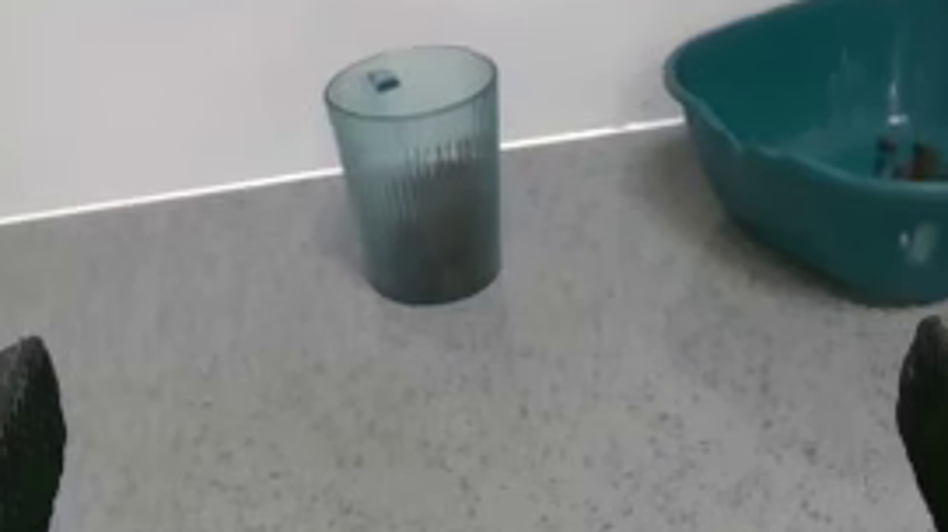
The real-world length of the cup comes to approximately 13.0 centimeters.
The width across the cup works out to 7.5 centimeters.
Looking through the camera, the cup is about 53.2 centimeters away.
